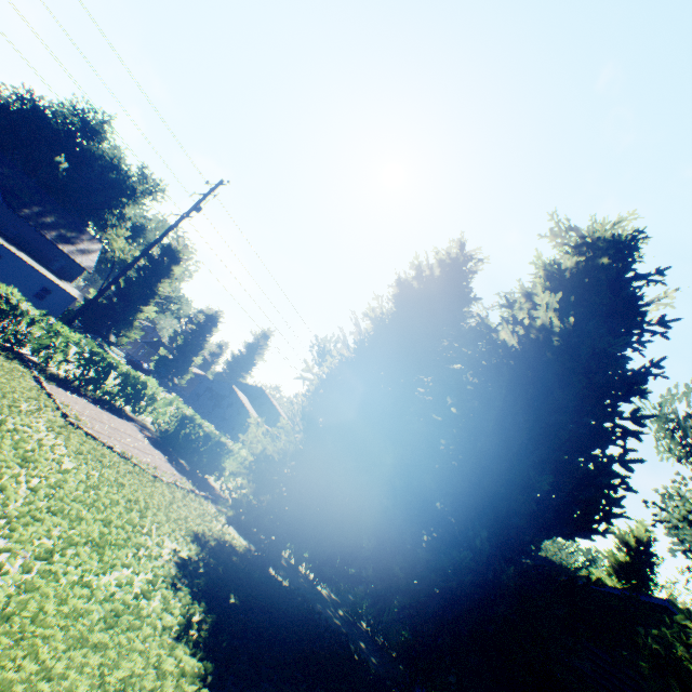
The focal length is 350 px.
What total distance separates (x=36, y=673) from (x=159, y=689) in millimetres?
1278

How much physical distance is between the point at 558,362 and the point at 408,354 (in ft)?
12.7

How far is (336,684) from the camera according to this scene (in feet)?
19.4

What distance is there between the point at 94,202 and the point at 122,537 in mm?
60207

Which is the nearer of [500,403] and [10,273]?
[500,403]

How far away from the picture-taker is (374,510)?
8.29m

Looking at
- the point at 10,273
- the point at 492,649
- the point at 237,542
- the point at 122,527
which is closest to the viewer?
the point at 492,649

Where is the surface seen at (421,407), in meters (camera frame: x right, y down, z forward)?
(2.26, 1.83, 10.39)

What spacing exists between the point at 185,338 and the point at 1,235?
84.4 feet

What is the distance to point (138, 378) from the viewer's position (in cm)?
1620

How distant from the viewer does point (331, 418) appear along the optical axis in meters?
10.1

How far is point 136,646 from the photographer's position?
12.9ft

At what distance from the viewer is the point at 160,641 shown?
4.18 meters

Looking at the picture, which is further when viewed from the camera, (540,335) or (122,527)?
(540,335)

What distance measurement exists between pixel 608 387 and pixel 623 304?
98.8 inches

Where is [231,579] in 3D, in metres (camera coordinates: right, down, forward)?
(-2.37, 4.83, 7.18)

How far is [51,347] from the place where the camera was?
14.2 meters

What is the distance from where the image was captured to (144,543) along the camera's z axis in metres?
6.29

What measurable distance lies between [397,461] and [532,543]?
9.79ft

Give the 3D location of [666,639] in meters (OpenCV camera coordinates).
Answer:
(6.75, 6.18, 7.29)

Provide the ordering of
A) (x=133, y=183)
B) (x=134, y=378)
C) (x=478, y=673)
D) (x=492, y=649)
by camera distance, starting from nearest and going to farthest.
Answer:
(x=492, y=649)
(x=478, y=673)
(x=134, y=378)
(x=133, y=183)

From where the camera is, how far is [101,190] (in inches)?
1973

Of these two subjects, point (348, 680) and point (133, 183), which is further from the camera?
point (133, 183)
